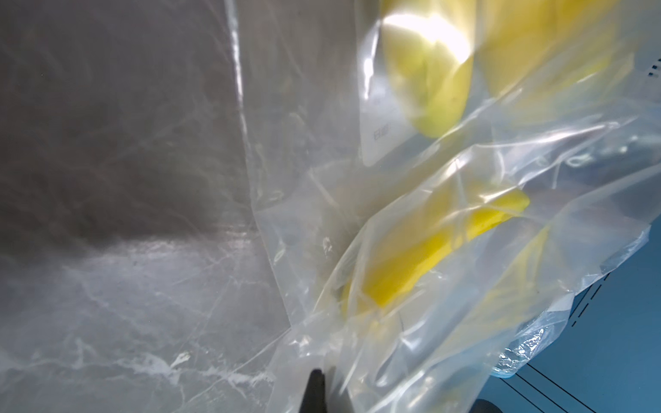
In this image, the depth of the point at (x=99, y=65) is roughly seven centimetres.
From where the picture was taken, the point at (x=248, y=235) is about twelve centimetres away.
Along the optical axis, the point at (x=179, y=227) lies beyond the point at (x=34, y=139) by three centimetres.
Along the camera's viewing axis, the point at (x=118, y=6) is seven centimetres out.
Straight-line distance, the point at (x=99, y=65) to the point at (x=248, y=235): seven centimetres.
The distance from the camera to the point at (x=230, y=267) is twelve centimetres.
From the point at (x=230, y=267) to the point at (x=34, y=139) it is seven centimetres.
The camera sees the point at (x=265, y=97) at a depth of ten centimetres.
